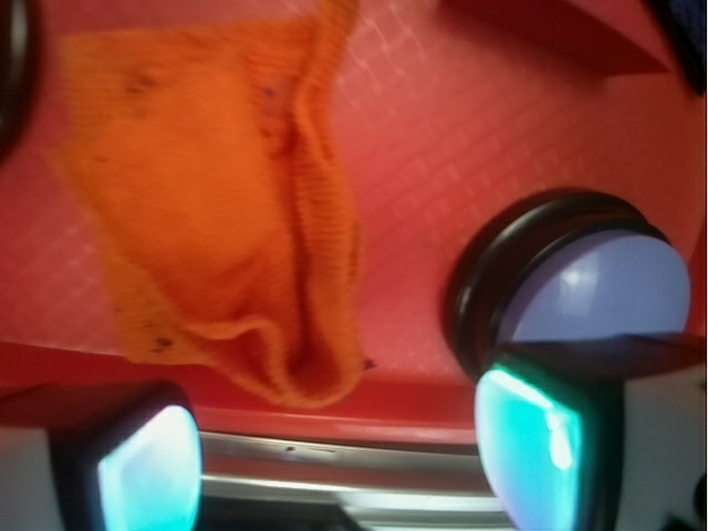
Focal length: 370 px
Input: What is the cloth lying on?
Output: A red textured surface
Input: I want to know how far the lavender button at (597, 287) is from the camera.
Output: ~10.6 centimetres.
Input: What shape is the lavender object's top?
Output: A rounded dome
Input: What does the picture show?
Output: A crumpled orange cloth and a lavender dome with a dark round base lie on a textured red surface, with two gripper fingers glowing cyan at the bottom.
